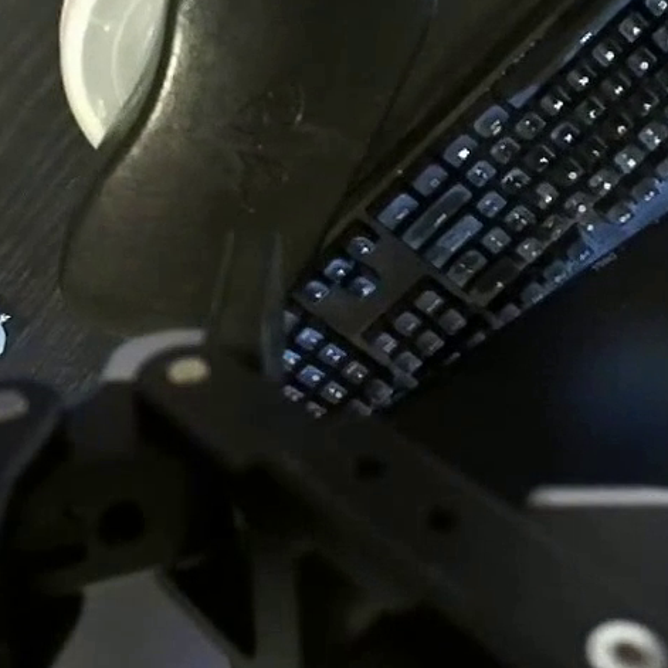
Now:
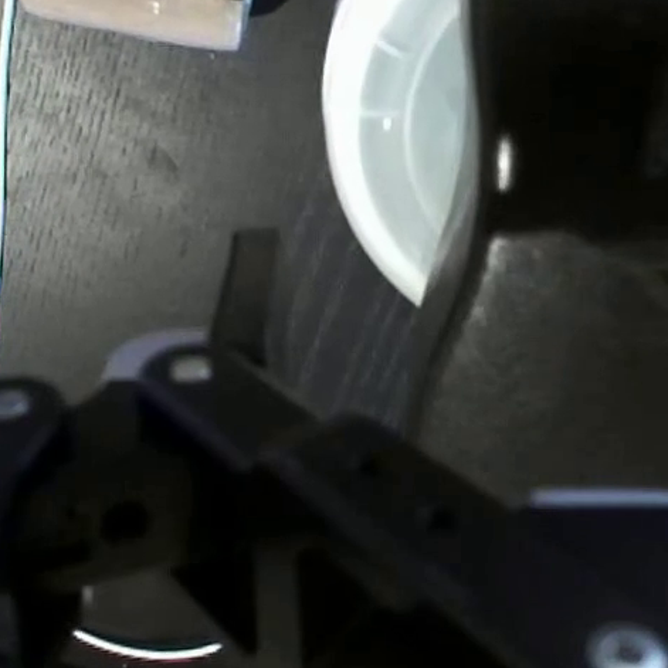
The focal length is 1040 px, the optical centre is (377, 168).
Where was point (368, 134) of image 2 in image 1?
[91, 31]
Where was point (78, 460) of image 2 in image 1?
on the gripper
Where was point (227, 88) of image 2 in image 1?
out of view
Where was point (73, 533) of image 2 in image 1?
on the gripper
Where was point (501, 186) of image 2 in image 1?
[164, 84]
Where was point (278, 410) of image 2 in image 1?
on the gripper
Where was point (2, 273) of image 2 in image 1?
out of view
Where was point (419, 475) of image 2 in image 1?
on the gripper
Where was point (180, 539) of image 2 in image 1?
on the gripper
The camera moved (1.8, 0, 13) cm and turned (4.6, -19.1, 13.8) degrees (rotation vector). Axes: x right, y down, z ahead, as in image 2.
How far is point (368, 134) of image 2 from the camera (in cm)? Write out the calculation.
Same point in image 1: (91, 31)
Lens distortion: small
Without the rotation = (91, 31) rotated by (-4.6, 19.1, -13.8) degrees = (429, 147)
Disparity in x = 429 − 368 = 61 px
Pixels from centre = 429 − 377 = 52 px
Depth = (focal length × move right − pixels from centre × move ahead) ÷ disparity = (1040 × 1.8 − 52 × 13) ÷ 61 = (1872 − 676) ÷ 61 = 1196 ÷ 61 = 19.6 cm
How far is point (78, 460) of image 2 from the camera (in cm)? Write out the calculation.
Same point in image 1: it moves with the camera, so can't triangulate
Depth by eye ≈ 10.9 cm
